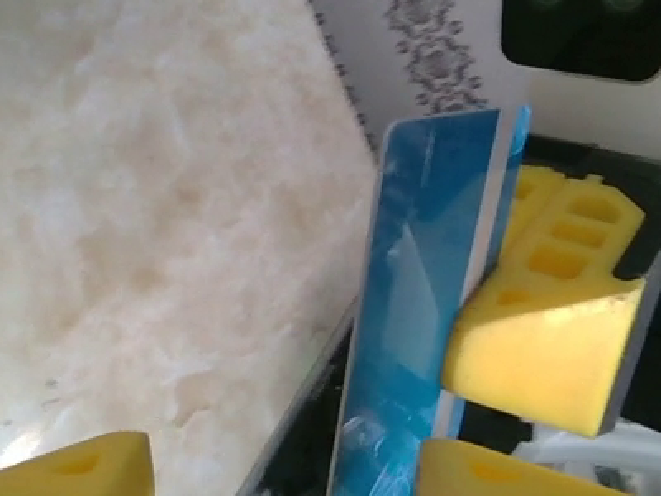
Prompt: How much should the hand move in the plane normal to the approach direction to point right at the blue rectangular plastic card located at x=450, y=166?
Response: 0.9 in to the right, 1.5 in up

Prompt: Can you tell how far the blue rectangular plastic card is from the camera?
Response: 3.7 in

